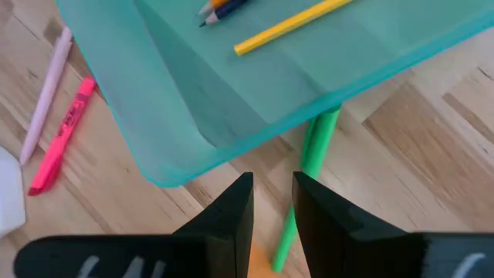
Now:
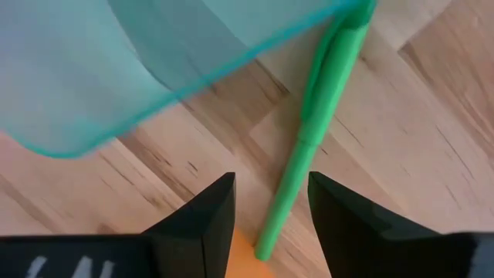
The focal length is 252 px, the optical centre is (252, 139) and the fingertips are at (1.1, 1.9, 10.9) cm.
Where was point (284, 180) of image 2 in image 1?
[291, 209]
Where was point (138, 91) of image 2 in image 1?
[197, 149]
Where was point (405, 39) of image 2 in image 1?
[365, 117]
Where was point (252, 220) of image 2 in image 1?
[270, 242]
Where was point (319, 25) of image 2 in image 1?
[312, 117]
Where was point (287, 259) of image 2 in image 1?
[295, 273]
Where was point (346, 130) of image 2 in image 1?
[333, 174]
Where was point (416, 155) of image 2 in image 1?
[383, 193]
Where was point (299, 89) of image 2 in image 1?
[299, 147]
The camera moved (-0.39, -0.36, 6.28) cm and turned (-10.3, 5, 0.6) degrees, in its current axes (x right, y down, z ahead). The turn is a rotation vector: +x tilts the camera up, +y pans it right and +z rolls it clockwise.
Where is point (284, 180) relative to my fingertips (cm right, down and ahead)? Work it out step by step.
Same point in image 1: (291, 209)
Lens distortion: small
Without the rotation = (291, 209) rotated by (10.3, -5, -0.6) degrees = (268, 161)
Parallax in y = 161 - 180 = -19 px
Pixels from centre = 161 - 139 = 22 px
Depth = (focal length * move down - pixels from centre * move ahead) / parallax = (252 * (-0.36) - 22 * 6.28) / (-19) = (-90.72 - 138.16) / (-19) = -228.88 / (-19) = 12.0 cm
Right of the camera = (x - centre x) * depth / focal length = (284 - 252) * 12.0 / 252 = 1.5 cm
Down from the camera = (y - centre y) * depth / focal length = (180 - 139) * 12.0 / 252 = 2.0 cm
From the fingertips = (right, down, depth) - fingertips = (1.5, 2.0, 12.0) - (1.1, 1.9, 10.9) = (0.4, 0.1, 1.1) cm
If I closed now, would that point be between the fingertips? maybe
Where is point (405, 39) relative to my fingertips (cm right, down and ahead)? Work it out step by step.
Same point in image 1: (365, 117)
Lens distortion: small
Without the rotation = (365, 117) rotated by (10.3, -5, -0.6) degrees = (342, 71)
Parallax in x = 342 - 405 = -63 px
Pixels from centre = 342 - 252 = 90 px
Depth = (focal length * move right - pixels from centre * move ahead) / parallax = (252 * (-0.39) - 90 * 6.28) / (-63) = (-98.28 - 565.2) / (-63) = -663.48 / (-63) = 10.5 cm
Right of the camera = (x - centre x) * depth / focal length = (405 - 252) * 10.5 / 252 = 6.4 cm
Down from the camera = (y - centre y) * depth / focal length = (39 - 139) * 10.5 / 252 = -4.2 cm
From the fingertips = (right, down, depth) - fingertips = (6.4, -4.2, 10.5) - (1.1, 1.9, 10.9) = (5.3, -6.1, -0.4) cm
If I closed now, would that point be between the fingertips? no
